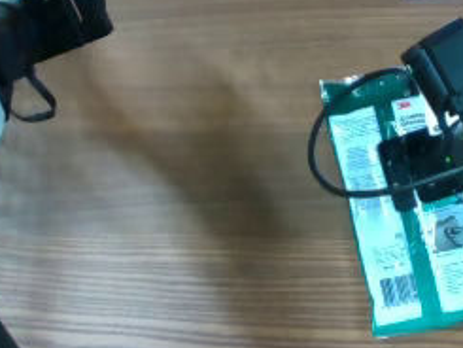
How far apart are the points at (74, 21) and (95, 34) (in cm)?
2.8
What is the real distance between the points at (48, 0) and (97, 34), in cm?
5.2
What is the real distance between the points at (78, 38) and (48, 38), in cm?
2.5
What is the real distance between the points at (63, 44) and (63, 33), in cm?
1.0
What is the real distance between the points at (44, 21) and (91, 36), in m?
0.046
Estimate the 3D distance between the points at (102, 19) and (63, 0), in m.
0.039
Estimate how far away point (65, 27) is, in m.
0.755
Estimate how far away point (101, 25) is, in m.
0.775
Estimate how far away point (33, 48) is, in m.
0.714
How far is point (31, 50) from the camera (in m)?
0.710
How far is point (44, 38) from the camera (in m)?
0.741
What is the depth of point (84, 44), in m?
0.761
